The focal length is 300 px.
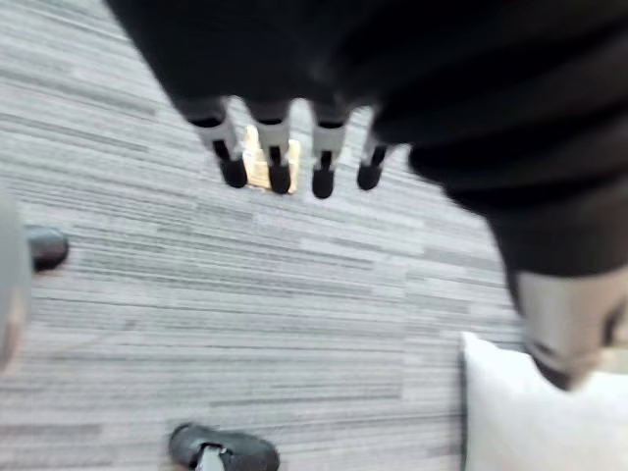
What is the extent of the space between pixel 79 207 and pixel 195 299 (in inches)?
9.26

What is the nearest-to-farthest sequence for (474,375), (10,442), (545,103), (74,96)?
(545,103) → (10,442) → (74,96) → (474,375)

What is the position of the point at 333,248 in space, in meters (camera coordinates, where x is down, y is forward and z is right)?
(0.008, 0.646, 0.025)

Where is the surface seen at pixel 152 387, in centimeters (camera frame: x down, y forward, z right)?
(23.5, 49.0, -27.9)

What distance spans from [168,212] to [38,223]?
7.16 inches

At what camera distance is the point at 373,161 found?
0.18 meters

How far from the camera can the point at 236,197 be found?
57.7 cm

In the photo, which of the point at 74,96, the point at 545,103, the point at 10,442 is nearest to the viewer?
the point at 545,103

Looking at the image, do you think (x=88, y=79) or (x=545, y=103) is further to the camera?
(x=88, y=79)

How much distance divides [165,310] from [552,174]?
0.56 m

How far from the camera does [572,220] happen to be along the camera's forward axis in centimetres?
10.6

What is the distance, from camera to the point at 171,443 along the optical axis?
483 millimetres

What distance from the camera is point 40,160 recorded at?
467 millimetres

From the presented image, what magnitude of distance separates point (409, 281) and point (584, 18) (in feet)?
2.23

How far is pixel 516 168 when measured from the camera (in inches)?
2.82

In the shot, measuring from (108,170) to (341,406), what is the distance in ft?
2.04

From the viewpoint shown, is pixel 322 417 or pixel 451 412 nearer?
pixel 322 417

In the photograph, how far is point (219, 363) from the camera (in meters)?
0.53

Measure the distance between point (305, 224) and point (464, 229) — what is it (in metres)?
0.46

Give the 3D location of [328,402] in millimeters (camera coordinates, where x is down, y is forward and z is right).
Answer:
(321, 603, 14)

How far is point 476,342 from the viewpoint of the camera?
0.73 metres

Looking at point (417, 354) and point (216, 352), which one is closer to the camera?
point (216, 352)

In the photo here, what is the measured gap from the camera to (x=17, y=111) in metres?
0.46
